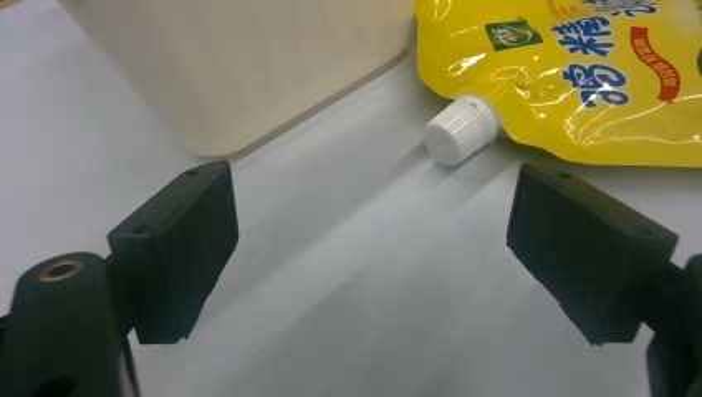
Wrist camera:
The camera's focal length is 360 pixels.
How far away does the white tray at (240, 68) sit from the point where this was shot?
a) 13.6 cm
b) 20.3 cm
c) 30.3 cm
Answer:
a)
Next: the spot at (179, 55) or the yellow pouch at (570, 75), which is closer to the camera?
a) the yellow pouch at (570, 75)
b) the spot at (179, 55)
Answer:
b)
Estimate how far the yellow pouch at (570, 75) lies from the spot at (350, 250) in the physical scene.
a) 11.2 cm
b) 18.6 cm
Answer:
a)
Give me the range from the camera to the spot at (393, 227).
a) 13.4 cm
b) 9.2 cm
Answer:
a)
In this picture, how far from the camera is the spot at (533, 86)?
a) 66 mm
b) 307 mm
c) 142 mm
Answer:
c)
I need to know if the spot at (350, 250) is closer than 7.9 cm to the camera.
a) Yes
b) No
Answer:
b)
